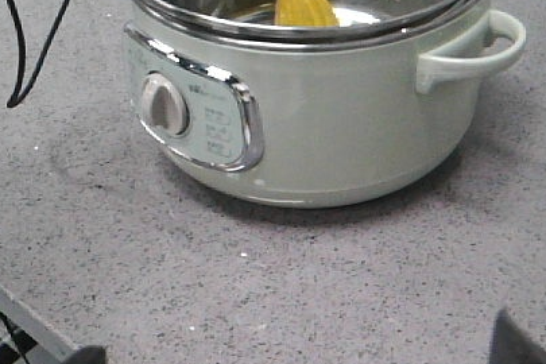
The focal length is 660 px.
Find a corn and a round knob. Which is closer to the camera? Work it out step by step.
Corn: at (302, 6), depth ~ 47.5 cm
Round knob: at (162, 101), depth ~ 39.5 cm
Comparison: 39.5 < 47.5
Closer to the camera: round knob
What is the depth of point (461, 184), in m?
0.471
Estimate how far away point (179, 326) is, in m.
0.388
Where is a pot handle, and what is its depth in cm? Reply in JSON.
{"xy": [437, 68], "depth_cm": 36.5}
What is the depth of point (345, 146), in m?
0.392
